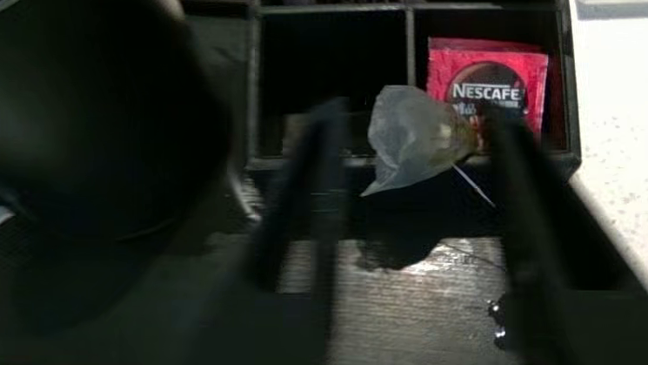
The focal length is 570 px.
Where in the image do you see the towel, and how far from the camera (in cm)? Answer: can't see any towel
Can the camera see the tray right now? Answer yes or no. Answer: yes
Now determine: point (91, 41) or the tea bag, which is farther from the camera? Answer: the tea bag
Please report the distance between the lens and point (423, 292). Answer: 31.3 cm
